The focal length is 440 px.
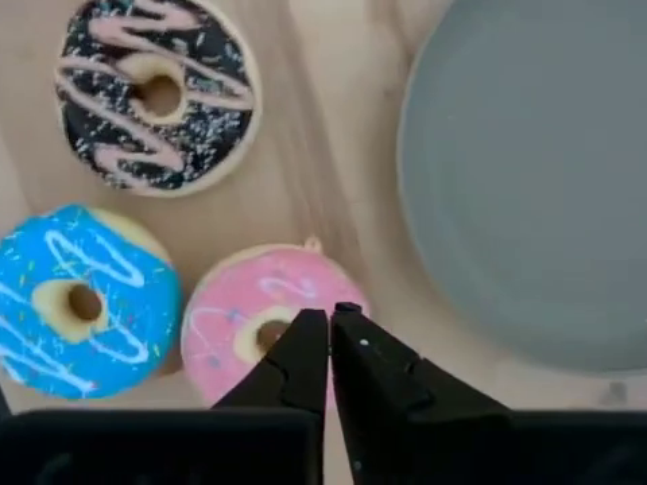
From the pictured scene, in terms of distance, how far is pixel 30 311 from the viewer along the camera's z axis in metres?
0.167

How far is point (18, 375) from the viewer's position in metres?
0.168

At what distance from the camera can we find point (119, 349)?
0.173 m

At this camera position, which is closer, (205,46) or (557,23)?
(205,46)

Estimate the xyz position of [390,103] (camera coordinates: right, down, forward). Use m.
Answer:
(0.030, -0.064, 0.203)

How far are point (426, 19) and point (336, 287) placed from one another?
5.00 inches

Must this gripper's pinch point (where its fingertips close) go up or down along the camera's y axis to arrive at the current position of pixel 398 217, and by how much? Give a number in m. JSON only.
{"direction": "up", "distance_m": 0.031}

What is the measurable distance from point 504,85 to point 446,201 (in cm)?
5.8

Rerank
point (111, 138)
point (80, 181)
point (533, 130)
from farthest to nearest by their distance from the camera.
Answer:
point (533, 130)
point (80, 181)
point (111, 138)

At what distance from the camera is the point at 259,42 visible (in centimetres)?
19.1

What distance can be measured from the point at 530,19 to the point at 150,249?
7.67 inches

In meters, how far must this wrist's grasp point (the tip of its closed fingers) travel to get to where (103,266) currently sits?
0.108

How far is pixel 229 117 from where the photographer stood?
168 millimetres

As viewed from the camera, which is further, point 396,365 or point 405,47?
point 405,47

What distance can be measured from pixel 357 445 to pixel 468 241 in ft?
0.499

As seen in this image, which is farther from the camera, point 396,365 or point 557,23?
point 557,23

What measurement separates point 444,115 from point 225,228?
0.367ft

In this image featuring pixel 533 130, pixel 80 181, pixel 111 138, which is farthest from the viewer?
pixel 533 130

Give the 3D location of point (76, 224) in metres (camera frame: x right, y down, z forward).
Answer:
(-0.099, -0.007, 0.166)

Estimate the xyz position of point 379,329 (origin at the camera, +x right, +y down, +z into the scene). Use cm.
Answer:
(1.1, 1.7, 8.6)

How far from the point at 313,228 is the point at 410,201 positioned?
4.6cm

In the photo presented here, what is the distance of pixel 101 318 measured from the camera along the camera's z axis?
174 millimetres

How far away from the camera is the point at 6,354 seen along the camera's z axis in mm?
166

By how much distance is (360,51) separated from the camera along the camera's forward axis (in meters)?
0.198

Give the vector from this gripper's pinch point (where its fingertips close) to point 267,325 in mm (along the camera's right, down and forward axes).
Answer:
(-25, 16, 73)

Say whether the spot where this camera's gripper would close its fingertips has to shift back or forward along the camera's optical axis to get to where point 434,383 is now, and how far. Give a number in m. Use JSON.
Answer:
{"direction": "back", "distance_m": 0.044}

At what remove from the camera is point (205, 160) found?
16.9 cm
